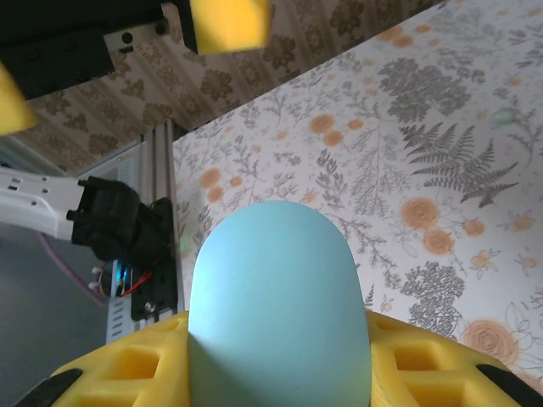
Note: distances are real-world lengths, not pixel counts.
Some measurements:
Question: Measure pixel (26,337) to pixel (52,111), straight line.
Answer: 16.0 in

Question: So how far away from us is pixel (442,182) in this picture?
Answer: 15.5 in

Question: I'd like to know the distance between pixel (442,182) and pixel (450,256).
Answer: 3.7 in

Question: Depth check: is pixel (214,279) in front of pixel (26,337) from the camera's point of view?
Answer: Yes

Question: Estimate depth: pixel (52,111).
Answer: 24.7 in

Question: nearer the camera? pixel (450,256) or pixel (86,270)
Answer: Pixel (450,256)

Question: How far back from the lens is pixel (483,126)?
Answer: 16.2 in

